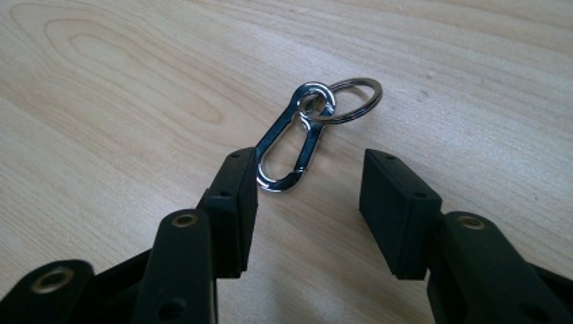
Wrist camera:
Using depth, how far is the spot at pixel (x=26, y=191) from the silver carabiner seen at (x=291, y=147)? Roughly 13.5 centimeters.
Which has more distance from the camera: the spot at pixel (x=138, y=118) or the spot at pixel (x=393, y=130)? The spot at pixel (x=138, y=118) lies farther out.
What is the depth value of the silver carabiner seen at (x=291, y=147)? 12.5 centimeters from the camera.
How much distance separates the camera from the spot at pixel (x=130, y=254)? I'd estimate 13.0 centimeters.
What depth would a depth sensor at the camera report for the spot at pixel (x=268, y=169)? The depth is 12.6 centimeters.
